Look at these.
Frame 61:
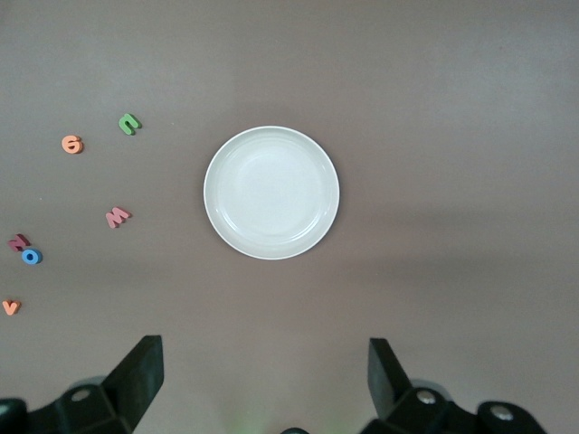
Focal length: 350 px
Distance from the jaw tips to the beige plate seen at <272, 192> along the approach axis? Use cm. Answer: about 37.7 centimeters
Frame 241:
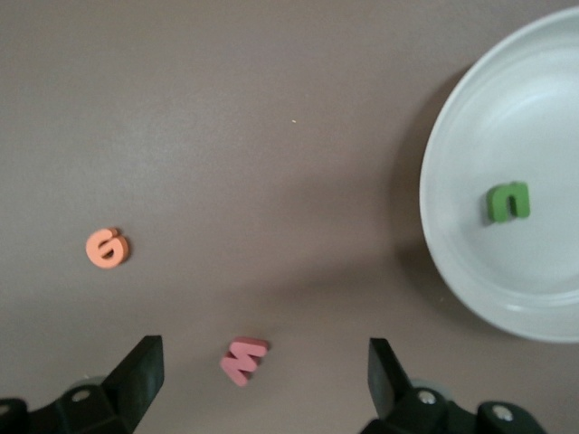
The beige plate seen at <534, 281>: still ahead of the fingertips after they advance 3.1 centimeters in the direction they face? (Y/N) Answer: Y
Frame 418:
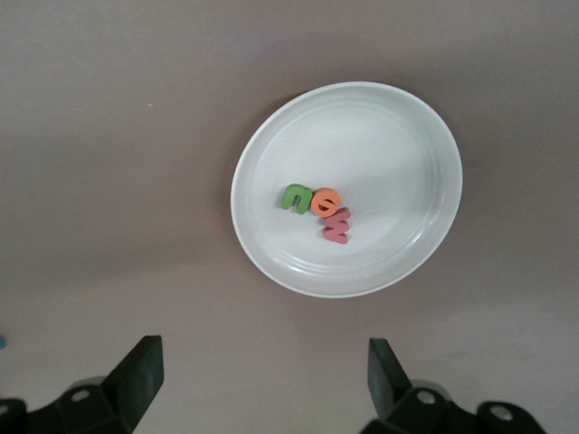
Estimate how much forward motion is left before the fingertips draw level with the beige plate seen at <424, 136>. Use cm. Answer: about 13.5 centimeters
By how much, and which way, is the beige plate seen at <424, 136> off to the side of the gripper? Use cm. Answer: right 12.1 centimeters
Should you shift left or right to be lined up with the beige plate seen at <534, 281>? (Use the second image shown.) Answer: right
